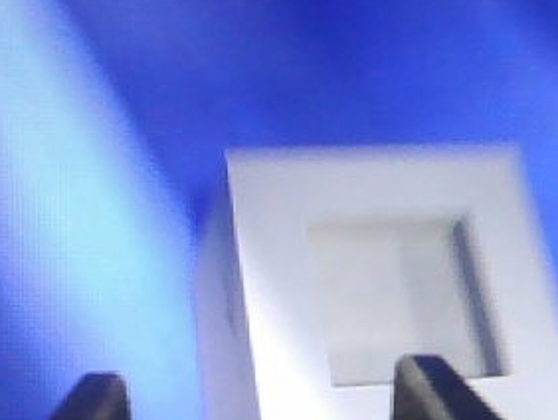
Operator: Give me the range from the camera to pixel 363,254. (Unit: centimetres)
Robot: 30.6 centimetres.
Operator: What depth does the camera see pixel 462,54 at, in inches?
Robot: Somewhere near 18.2 inches.
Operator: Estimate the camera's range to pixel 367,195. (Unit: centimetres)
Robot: Roughly 31.4 centimetres from the viewpoint.
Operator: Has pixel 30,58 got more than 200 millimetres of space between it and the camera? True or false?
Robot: true
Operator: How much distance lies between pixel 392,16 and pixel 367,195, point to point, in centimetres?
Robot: They're about 18.0 centimetres apart.
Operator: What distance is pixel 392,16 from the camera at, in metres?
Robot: Roughly 0.469 metres.
